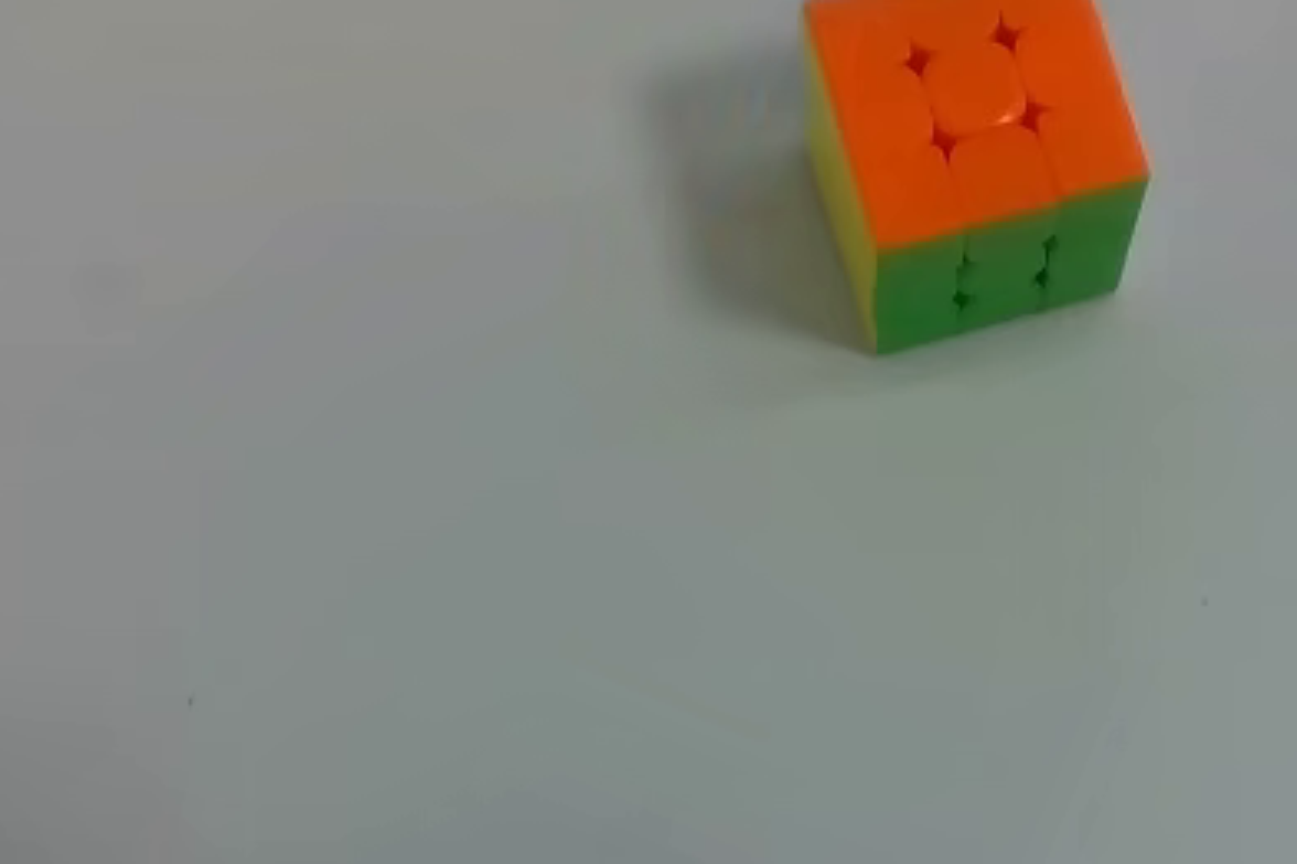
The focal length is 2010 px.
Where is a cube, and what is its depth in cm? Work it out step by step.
Location: (974, 134)
Edges: (821, 183), (1128, 99)
Size in pixels = √((1128 - 821)² + (183 - 99)²) = 318 px
Real size ≈ 6.3 cm
Distance from the camera = focal length × real size / size in pixels = 2010 × 6.3 / 318 = 39.8 cm
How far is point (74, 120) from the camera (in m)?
0.443
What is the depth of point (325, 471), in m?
0.425
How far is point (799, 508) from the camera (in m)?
0.420
